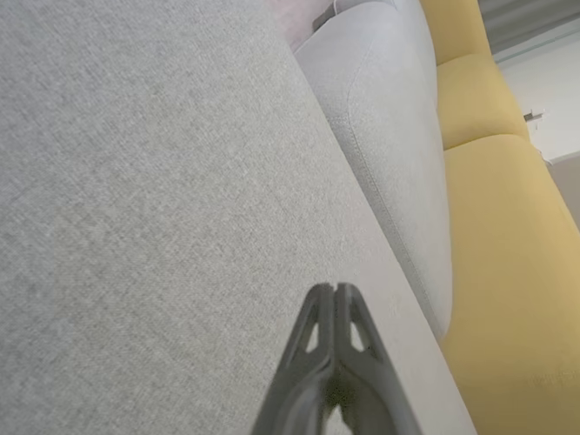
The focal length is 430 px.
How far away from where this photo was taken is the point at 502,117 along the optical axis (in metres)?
1.72

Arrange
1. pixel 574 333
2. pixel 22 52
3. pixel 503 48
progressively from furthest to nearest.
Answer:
pixel 503 48 > pixel 574 333 > pixel 22 52

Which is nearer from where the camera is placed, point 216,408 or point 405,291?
point 216,408

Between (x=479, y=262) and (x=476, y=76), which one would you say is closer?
(x=479, y=262)

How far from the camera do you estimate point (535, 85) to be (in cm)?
258.5

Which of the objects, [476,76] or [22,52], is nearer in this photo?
[22,52]

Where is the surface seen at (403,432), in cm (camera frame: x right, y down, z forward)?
(1.7, 3.3, 6.0)

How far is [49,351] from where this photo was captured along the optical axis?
0.437 ft

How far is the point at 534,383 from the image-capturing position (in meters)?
0.76

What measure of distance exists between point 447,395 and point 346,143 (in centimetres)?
38.7

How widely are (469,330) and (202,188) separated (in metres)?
0.86

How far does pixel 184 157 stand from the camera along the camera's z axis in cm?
20.8

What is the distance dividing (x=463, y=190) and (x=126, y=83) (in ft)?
4.52

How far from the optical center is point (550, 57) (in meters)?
2.83

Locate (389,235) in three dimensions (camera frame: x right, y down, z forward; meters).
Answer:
(0.170, 0.031, 0.719)

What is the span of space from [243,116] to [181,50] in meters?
0.05

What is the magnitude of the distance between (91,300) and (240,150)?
127 millimetres

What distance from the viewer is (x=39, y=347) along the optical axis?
0.13 metres

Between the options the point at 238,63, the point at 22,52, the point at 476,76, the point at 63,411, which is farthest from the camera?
the point at 476,76

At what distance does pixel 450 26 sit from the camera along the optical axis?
2648 mm

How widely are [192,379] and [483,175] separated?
1460 mm

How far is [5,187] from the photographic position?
0.14m

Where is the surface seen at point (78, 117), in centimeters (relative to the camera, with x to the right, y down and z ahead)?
(-7.7, -3.6, 16.7)
